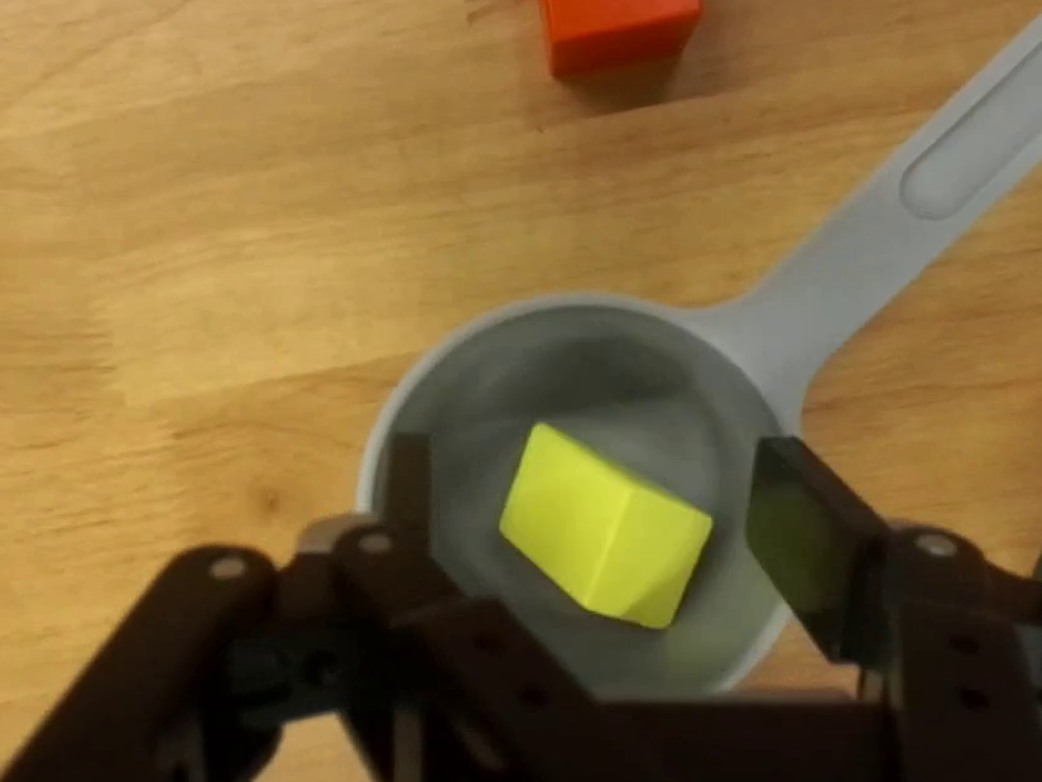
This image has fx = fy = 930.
<question>narrower than 10 millimeters, the yellow block at 605,533?</question>
<answer>no</answer>
<question>Let me know the length of the yellow block at 605,533. Answer in a sentence.</question>
<answer>From one end to the other, the yellow block at 605,533 is roughly 40 millimeters.</answer>
